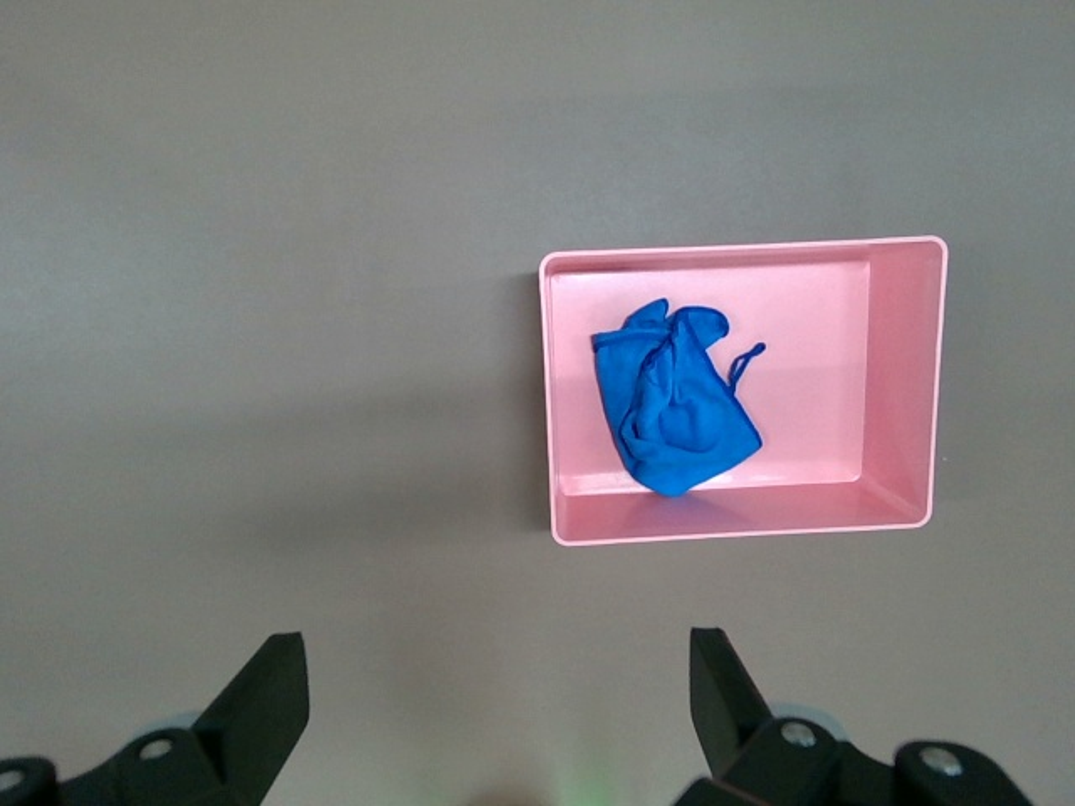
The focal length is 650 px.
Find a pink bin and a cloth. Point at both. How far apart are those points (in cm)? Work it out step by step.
Pink bin: at (837, 395), depth ≈ 61.6 cm
Cloth: at (681, 427), depth ≈ 59.1 cm
Gap across the image ≈ 15.7 cm
Depth gap = 61.6 - 59.1 = 2.5 cm
Straight-line distance = √(gap across the image² + depth gap²) = √(15.7² + 2.5²) = 15.9 cm
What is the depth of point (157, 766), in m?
0.100
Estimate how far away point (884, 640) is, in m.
0.666
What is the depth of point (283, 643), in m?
0.143
